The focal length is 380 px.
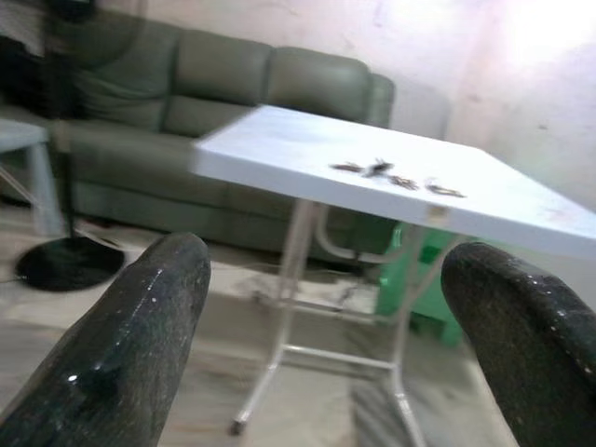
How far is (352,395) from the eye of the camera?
3.613 ft

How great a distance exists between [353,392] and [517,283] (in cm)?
114.4

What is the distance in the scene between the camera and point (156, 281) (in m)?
0.07

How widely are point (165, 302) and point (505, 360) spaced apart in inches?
2.68

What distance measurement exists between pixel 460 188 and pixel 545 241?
0.561 feet

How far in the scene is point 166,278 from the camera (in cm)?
7.4

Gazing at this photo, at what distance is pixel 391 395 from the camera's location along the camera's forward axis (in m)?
1.13

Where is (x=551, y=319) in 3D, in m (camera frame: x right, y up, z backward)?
(0.043, -0.016, -0.066)

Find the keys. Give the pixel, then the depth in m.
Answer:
(382, 170), 0.683 m

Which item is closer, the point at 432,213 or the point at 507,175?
the point at 432,213

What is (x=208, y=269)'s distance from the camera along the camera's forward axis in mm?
100

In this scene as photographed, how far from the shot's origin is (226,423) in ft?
3.10

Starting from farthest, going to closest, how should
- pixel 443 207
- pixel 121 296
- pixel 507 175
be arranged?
pixel 507 175 → pixel 443 207 → pixel 121 296

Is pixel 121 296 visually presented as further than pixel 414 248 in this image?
No

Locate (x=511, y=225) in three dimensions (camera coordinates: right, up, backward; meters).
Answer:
(0.332, -0.001, -0.601)

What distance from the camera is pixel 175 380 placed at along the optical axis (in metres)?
0.08

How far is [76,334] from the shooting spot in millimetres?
60

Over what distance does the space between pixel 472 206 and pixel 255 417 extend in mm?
746
